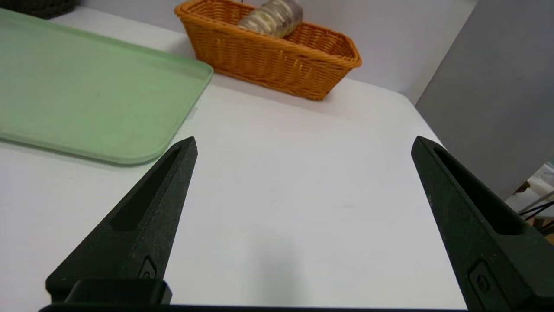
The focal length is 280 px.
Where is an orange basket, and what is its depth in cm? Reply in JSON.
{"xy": [297, 64], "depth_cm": 42.7}
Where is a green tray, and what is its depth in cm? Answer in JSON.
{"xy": [101, 93], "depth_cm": 33.7}
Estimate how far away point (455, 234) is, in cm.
8.7
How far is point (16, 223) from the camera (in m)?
0.193
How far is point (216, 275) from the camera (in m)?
0.200
